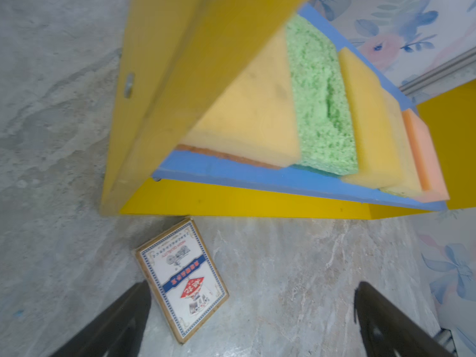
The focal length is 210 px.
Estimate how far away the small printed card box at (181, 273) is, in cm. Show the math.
Physical size ≈ 8.8 cm
Opposite edges: (162, 233), (205, 321)
Size in pixels = √((205 - 162)² + (321 - 233)²) = 98 px
Depth = focal length · physical size / size in pixels = 210 · 8.8 / 98 = 18.9 cm
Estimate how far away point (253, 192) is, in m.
0.29
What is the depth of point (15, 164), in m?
0.17
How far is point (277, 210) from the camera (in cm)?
30.7
